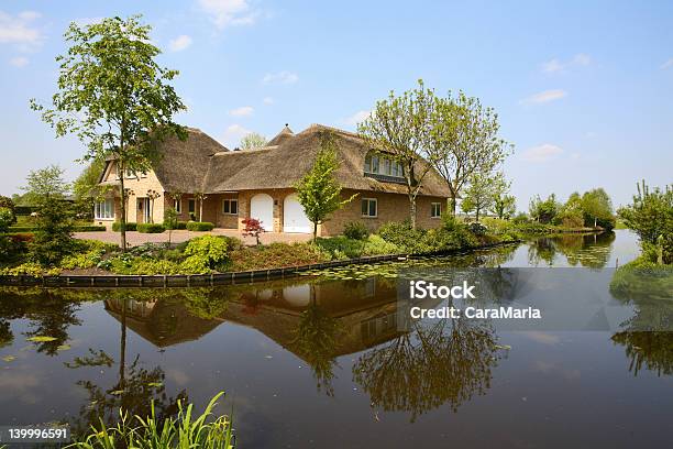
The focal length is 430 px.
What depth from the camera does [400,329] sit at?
9422mm

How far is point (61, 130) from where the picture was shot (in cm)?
1582

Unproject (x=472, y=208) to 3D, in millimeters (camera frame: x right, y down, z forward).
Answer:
(16949, -1990, 53656)

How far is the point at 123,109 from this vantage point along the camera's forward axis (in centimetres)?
1580

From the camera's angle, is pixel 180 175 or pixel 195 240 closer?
pixel 195 240

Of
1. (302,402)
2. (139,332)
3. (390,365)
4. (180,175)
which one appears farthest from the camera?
(180,175)

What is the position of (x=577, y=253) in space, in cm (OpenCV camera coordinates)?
(1562, 189, 2783)

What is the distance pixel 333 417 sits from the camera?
538 centimetres

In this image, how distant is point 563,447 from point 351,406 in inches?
98.3

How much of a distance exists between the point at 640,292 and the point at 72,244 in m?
18.4

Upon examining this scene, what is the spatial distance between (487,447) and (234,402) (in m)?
3.20

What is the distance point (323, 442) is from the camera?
477 centimetres

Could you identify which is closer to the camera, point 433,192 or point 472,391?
point 472,391

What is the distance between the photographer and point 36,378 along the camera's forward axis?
6520 millimetres

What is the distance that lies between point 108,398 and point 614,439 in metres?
6.30

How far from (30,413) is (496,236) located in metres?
35.8

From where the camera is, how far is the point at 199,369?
22.8ft

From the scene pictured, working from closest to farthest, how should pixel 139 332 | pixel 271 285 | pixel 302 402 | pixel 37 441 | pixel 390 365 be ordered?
1. pixel 37 441
2. pixel 302 402
3. pixel 390 365
4. pixel 139 332
5. pixel 271 285

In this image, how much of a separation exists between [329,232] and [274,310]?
581 inches

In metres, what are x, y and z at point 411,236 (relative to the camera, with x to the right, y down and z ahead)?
(4.38, 0.67, 24.98)

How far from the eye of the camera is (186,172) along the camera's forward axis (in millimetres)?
33031

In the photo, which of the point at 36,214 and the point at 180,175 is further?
the point at 180,175

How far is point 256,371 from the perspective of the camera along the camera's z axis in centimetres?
688
